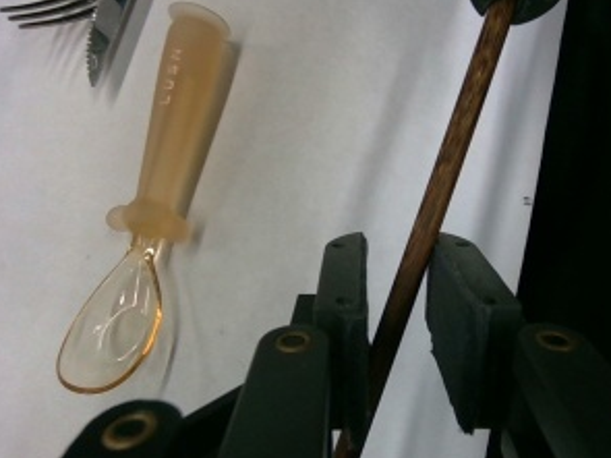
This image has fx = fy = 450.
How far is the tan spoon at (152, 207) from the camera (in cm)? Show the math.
True size ≈ 13.4 cm
Edges: (93, 392), (214, 15)
Apparent size = √((214 − 93)² + (392 − 15)²) = 396 px
Depth = focal length × true size / apparent size = 450 × 13.4 / 396 = 15.2 cm
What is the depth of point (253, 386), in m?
0.060
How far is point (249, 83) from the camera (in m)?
0.162
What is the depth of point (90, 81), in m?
0.168
